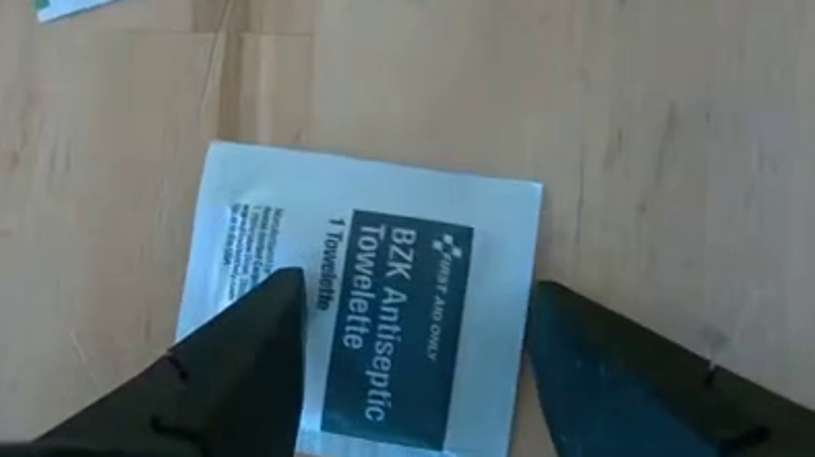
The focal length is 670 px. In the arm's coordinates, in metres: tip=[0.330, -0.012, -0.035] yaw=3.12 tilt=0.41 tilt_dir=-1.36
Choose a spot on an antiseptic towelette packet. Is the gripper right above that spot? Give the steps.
Antiseptic towelette packet: at (365, 311)
Going straight down, the gripper lands at: (421, 307)
Offset right in the image ≈ -0.009 m
Offset up in the image ≈ -0.001 m
Image right, in the arm's axes = (cos(yaw), sin(yaw)) = (cos(3.12), sin(3.12)) = (-1.000, 0.022)
Image up, in the arm's axes = (-sin(yaw), cos(yaw)) = (-0.022, -1.000)
Move = offset right × image right + offset up × image up = -0.009 × (-1.000, 0.022) + (-0.001) × (-0.022, -1.000) = (0.009, 0.001) m
Goal = tip + move = (0.330, -0.012) + (0.009, 0.001) = (0.339, -0.011) m
Distance to move = √(0.009² + 0.001²) = 0.009 m
Lined up (within 0.02 m)? 0.009 < 0.02, so yes
